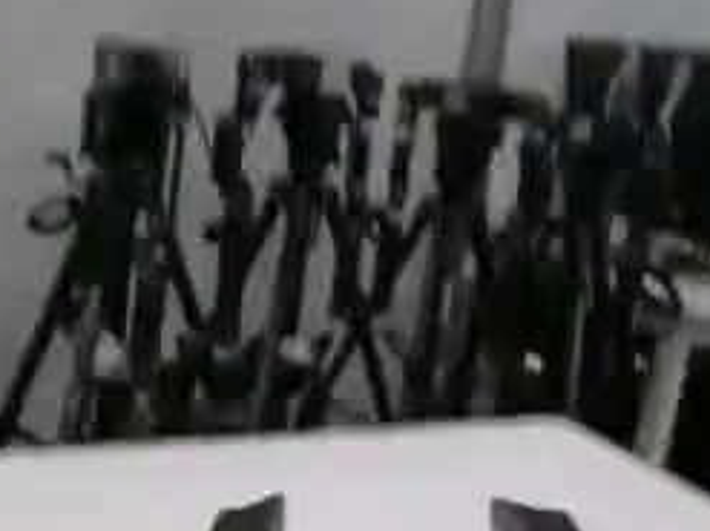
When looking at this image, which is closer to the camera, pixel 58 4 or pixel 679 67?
pixel 58 4

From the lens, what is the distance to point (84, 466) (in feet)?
1.94

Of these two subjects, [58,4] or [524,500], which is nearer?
[524,500]

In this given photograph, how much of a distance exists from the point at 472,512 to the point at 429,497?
0.03 meters

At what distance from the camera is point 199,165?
1580 millimetres

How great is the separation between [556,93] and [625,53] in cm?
20.9

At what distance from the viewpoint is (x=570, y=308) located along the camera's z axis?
5.166ft

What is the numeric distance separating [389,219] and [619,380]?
0.45m

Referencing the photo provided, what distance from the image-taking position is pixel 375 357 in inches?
58.28

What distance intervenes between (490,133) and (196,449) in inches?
36.60

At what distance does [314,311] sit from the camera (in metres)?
1.54

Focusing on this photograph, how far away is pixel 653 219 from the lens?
158.8 cm

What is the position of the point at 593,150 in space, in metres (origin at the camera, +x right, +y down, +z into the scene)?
(0.394, -0.189, 1.588)

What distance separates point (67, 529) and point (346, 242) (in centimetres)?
95.9

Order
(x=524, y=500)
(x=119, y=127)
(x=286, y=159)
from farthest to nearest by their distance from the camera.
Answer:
(x=286, y=159)
(x=119, y=127)
(x=524, y=500)

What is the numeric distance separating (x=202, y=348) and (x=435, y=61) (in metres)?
0.91

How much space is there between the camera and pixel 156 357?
1.13m

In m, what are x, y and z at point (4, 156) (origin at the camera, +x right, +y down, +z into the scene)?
(-0.551, -0.170, 1.481)

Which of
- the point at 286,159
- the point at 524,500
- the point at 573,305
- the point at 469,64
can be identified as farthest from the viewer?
the point at 469,64

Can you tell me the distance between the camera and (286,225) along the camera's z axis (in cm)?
133.7

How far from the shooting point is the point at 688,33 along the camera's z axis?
223.9cm

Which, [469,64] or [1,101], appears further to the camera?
[469,64]

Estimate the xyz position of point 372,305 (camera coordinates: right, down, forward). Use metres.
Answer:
(0.027, 0.068, 1.576)
